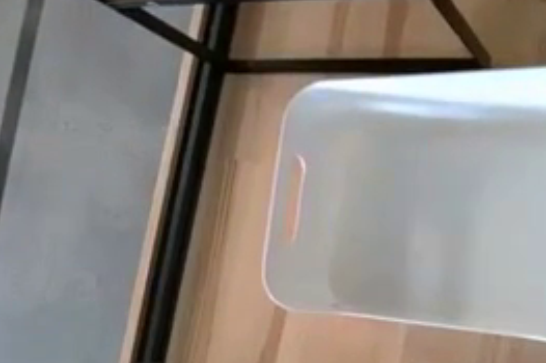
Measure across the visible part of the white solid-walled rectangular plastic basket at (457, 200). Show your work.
Real size ~ 15.8 cm
Edge pixels: (443, 326), (470, 70)
Size in the image = sqrt((470 - 443)**2 + (326 - 70)**2) = 257 px
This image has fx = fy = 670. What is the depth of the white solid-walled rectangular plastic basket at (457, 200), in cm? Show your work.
Distance = focal length * real size / size in the image = 670 * 15.8 / 257 = 41.2 cm
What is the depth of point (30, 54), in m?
2.037
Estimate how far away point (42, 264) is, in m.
1.901
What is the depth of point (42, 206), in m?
1.930
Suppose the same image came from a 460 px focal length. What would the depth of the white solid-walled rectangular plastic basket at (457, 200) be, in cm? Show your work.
Distance = focal length * real size / size in the image = 460 * 15.8 / 257 = 28.3 cm
